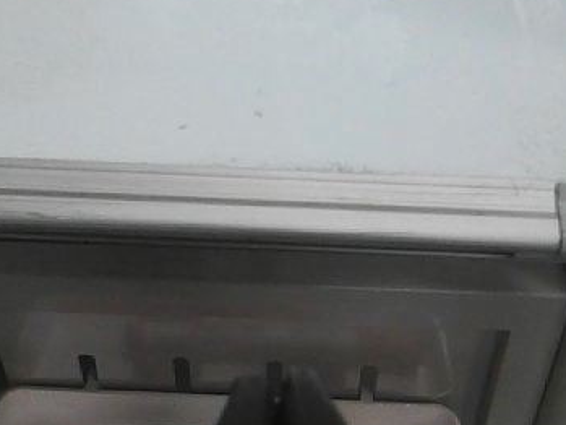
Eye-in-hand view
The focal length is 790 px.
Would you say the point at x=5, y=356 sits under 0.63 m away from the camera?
Yes
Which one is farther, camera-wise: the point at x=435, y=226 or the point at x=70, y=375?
point at x=70, y=375
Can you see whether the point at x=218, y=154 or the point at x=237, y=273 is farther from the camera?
point at x=237, y=273
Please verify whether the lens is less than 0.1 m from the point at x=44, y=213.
No
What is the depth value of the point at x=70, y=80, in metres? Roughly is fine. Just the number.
0.24
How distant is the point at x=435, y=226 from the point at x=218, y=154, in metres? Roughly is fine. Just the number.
0.07
